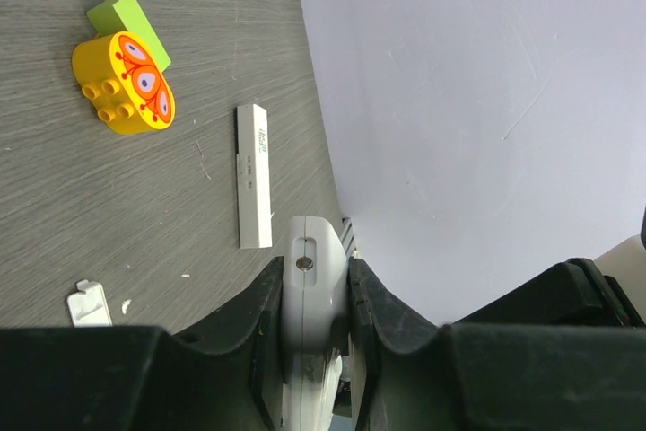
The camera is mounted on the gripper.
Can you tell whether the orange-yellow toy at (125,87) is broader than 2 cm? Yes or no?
Yes
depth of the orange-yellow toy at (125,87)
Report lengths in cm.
~23.7 cm
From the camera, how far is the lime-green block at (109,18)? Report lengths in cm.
~24.7 cm
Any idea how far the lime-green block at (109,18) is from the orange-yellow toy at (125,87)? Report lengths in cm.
~5.2 cm
